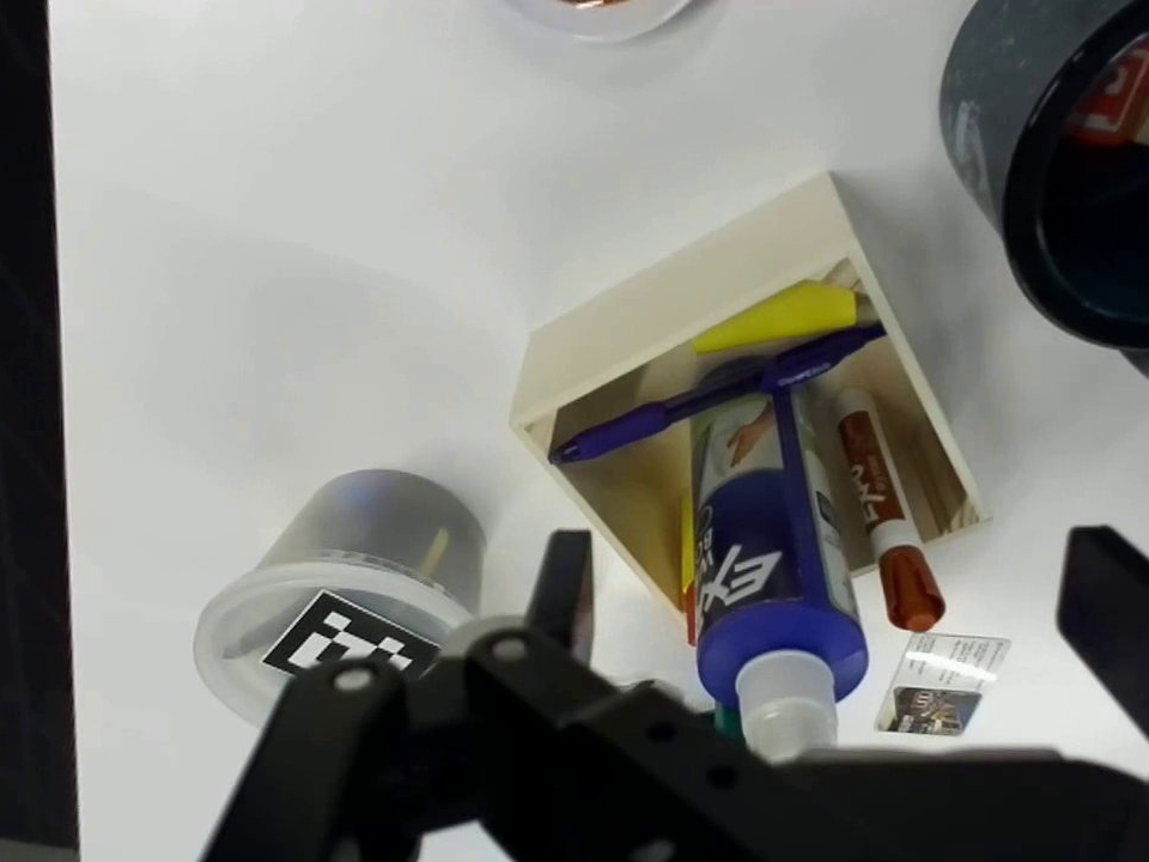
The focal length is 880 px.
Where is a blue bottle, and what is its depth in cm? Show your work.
Location: (778, 620)
Edges: (695, 593), (844, 558)
Span in pixels = √((844 − 695)² + (593 − 558)²) = 153 px
Actual span ≈ 4.7 cm
Depth = focal length × actual span ÷ span in pixels = 880 × 4.7 ÷ 153 = 27.0 cm
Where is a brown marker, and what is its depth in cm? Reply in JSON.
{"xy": [916, 606], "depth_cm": 27.4}
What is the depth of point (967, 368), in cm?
35.8
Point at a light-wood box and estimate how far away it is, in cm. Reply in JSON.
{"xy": [613, 360], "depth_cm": 29.0}
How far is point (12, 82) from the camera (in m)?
1.01
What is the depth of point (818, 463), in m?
0.31
